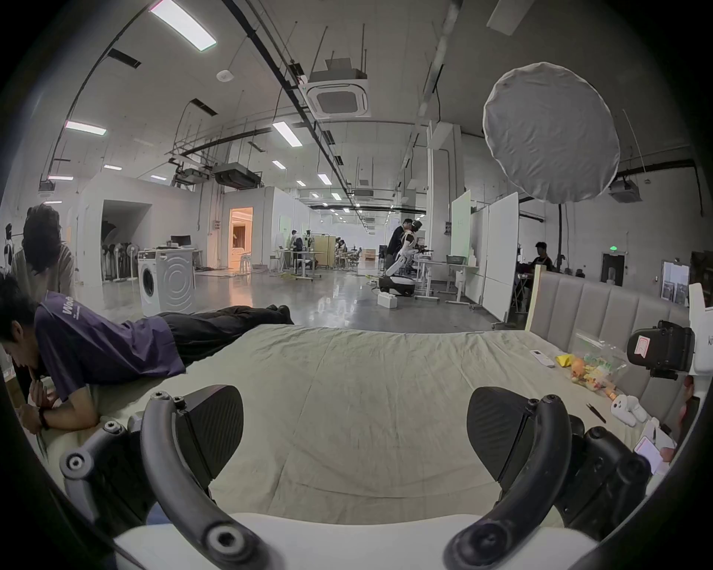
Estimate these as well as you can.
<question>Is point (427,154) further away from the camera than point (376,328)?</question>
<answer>Yes</answer>
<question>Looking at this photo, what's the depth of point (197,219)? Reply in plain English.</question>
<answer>The camera is separated from point (197,219) by 18.9 ft.</answer>
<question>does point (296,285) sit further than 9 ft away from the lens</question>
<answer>Yes</answer>
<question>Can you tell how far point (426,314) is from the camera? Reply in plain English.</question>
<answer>The image puts point (426,314) at a depth of 9.8 ft.</answer>
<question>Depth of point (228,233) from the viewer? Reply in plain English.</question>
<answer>From where the picture was taken, point (228,233) is about 21.3 ft away.</answer>
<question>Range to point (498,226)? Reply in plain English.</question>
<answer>In camera coordinates, point (498,226) has a depth of 8.6 ft.</answer>
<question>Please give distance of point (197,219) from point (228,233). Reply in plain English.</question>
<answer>Point (197,219) and point (228,233) are 4.4 ft apart.</answer>
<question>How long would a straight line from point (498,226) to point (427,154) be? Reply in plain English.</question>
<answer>A straight line from point (498,226) to point (427,154) would be 14.7 ft long.</answer>
